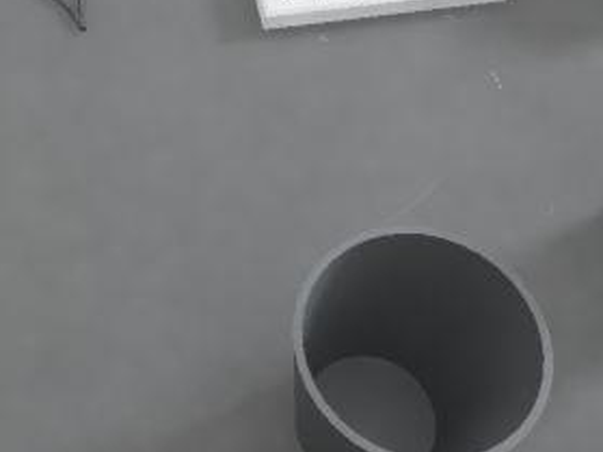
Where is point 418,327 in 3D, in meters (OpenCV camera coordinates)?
(0.046, 0.041, 0.416)

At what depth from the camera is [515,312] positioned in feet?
1.213

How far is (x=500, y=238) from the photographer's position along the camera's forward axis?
19.03 inches

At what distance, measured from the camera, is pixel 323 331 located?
403 millimetres

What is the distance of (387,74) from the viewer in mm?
519

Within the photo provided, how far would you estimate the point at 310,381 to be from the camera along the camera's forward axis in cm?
33.7

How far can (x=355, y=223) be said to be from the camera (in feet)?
1.563

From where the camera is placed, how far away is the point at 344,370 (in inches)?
17.24

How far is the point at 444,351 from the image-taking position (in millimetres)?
416

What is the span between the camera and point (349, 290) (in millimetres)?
390
